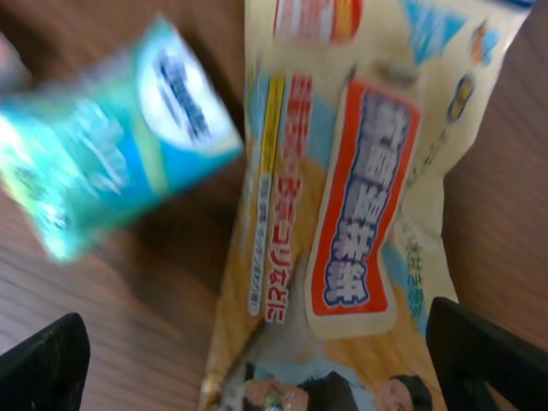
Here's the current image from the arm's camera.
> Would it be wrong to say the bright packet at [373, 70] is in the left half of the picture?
Yes
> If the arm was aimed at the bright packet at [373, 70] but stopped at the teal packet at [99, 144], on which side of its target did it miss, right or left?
Left
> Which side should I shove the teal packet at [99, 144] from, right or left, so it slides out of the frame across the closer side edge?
Right
